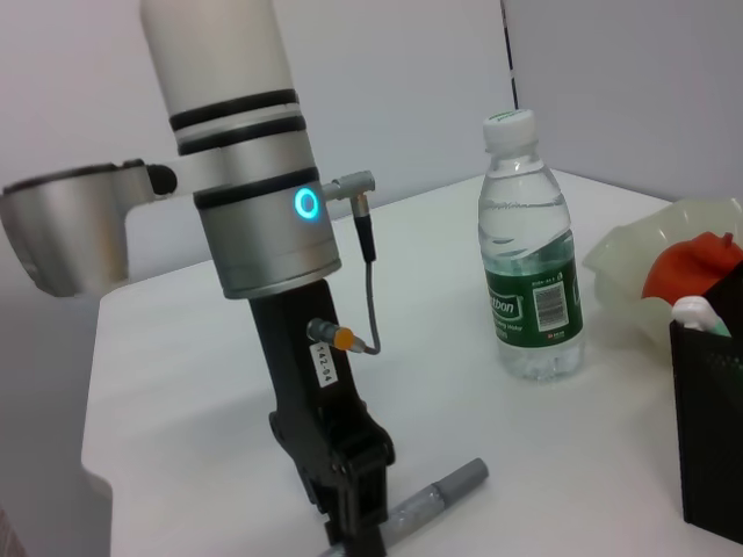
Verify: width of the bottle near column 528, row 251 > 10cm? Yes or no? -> No.
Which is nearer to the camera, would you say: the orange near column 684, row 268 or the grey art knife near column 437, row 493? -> grey art knife
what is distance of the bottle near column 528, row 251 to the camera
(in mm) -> 445
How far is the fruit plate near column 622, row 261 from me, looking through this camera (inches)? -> 21.0
